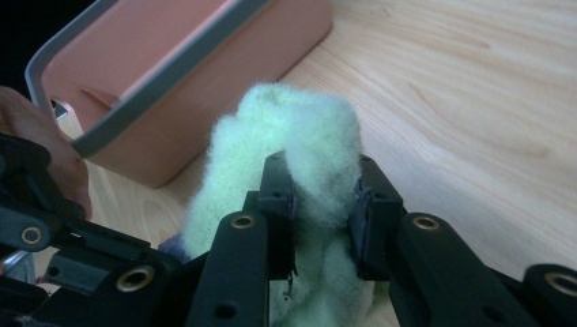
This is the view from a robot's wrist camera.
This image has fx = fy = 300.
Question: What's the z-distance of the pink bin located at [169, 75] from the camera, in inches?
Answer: The depth is 8.0 in.

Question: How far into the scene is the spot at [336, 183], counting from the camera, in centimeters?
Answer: It's 8.3 cm away.

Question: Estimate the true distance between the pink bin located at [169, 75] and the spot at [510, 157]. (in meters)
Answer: approx 0.227 m

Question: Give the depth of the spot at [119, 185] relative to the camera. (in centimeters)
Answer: Approximately 29.0 cm.

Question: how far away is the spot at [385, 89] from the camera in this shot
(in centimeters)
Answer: The spot at [385, 89] sits about 23.5 cm away.

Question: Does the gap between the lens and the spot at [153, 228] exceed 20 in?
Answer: No.

